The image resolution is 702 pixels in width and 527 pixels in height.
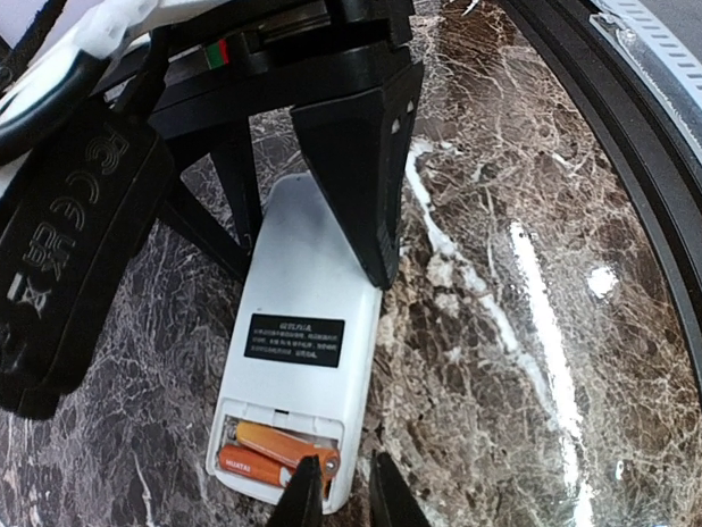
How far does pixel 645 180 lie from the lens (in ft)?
0.487

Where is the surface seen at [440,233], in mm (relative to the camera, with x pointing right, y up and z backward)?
(37, 13, -161)

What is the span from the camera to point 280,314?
14.0cm

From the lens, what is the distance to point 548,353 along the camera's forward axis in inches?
5.12

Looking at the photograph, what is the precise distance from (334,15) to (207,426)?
152mm

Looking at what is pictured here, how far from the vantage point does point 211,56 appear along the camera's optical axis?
0.077 m

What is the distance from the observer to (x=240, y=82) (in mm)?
79

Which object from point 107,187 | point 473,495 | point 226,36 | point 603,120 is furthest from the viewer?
point 603,120

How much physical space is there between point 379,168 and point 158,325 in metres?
0.139

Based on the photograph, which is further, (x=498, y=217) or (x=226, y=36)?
(x=498, y=217)

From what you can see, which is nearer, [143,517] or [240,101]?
[240,101]

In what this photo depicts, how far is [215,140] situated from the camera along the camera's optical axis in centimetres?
14.0

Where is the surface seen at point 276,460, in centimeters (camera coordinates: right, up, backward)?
(-2.5, -6.8, -12.1)

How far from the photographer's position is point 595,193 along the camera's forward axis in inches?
5.97

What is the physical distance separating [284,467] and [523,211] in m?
0.138

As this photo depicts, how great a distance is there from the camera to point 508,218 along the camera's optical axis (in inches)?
6.17

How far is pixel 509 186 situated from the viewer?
16.3 cm

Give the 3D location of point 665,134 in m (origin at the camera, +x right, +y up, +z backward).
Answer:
(0.170, 0.069, -0.155)

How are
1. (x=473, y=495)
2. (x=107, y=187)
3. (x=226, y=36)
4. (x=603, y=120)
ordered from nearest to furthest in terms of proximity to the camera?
(x=107, y=187) < (x=226, y=36) < (x=473, y=495) < (x=603, y=120)

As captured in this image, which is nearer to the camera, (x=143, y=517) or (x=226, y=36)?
(x=226, y=36)

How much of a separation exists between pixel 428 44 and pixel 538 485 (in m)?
0.241

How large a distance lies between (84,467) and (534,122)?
28.9 cm
